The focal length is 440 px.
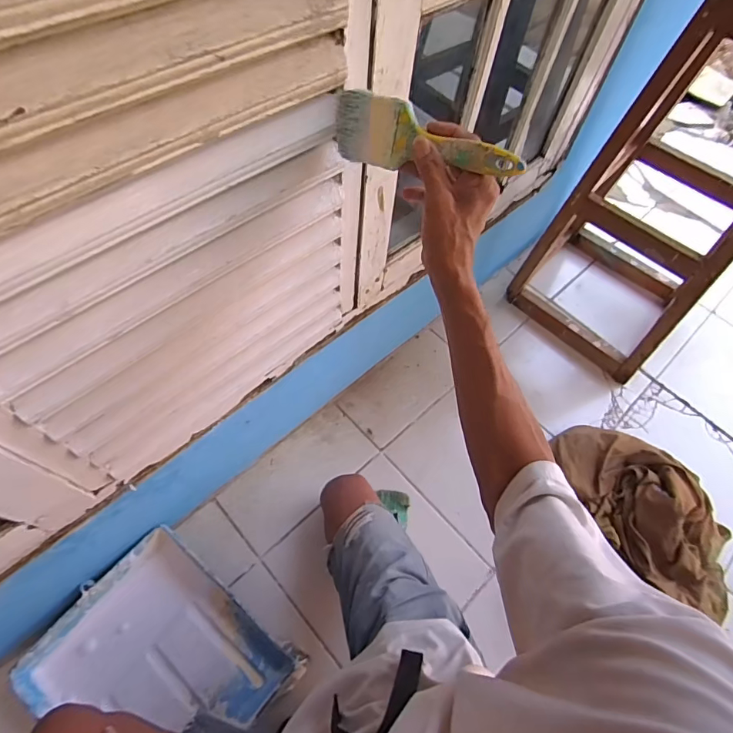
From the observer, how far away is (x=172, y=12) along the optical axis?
29.9 cm

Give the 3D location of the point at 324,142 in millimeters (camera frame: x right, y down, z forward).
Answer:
(-45, -240, 468)

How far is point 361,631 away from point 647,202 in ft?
5.214

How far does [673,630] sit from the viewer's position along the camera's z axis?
0.236m

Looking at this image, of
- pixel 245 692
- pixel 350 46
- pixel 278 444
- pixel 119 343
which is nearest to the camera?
pixel 350 46

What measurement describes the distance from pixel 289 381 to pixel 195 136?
0.645 metres

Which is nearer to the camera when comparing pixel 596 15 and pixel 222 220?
pixel 222 220

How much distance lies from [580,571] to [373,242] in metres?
0.519

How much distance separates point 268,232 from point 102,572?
0.673 meters

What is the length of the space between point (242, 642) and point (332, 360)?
1.878 feet

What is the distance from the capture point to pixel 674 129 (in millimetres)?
1806

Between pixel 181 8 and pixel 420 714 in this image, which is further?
pixel 420 714

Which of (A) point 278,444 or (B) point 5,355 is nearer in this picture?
(B) point 5,355

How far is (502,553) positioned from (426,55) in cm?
108.9

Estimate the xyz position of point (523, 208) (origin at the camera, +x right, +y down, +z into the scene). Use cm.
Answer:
(42.2, -42.6, 117.4)

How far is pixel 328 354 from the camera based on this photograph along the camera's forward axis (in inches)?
40.02

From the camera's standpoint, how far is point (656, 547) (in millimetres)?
834

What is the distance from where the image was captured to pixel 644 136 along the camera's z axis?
3.049ft

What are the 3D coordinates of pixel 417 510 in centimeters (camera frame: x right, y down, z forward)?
(10.4, 29.2, 88.3)

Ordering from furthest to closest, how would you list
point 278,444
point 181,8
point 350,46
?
point 278,444
point 350,46
point 181,8

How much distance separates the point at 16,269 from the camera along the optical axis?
0.333 meters

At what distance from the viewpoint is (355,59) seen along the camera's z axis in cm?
42.3

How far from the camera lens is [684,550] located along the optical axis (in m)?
0.824
